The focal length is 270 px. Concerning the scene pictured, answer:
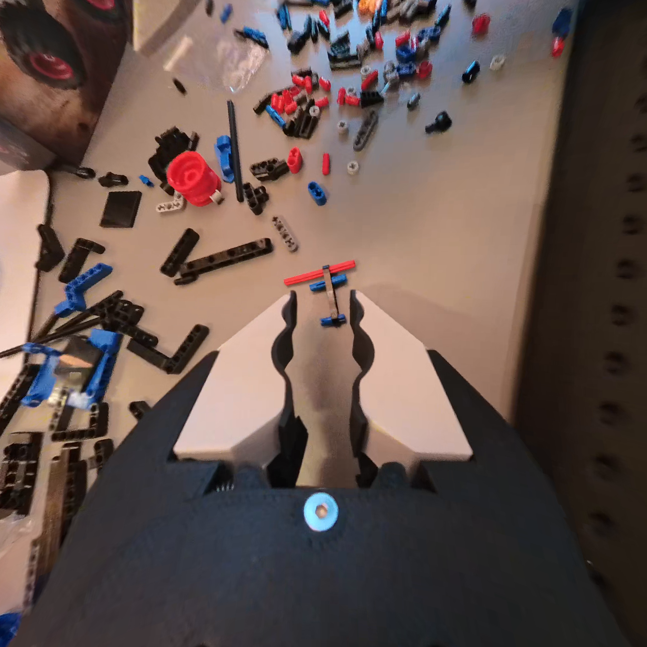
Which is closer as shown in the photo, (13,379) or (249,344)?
(249,344)

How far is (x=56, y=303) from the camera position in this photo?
224 millimetres

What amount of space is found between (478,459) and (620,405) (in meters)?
0.104

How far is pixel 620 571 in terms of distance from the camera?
0.104 metres

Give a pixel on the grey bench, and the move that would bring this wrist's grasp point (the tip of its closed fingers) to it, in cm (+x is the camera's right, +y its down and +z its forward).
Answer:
[437,245], offset (6.9, -3.2, 1.3)

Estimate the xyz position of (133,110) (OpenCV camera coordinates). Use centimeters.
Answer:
(-17.4, -19.5, 24.9)

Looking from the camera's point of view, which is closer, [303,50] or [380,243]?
[380,243]

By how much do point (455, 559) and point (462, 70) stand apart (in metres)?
0.261

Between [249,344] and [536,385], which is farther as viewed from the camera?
[536,385]

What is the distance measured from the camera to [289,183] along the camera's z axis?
0.646ft

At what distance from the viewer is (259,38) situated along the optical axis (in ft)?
0.735

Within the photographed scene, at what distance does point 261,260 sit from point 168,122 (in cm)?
16.6

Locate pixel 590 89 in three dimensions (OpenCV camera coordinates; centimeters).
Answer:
(14.4, -12.6, 14.6)

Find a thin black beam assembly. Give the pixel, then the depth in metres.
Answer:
[331,290], 0.168 metres

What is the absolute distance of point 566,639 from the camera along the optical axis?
0.120 feet

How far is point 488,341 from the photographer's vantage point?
0.486ft

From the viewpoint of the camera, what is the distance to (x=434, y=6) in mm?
198

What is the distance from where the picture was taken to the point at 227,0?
249mm

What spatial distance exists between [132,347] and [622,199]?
0.292m
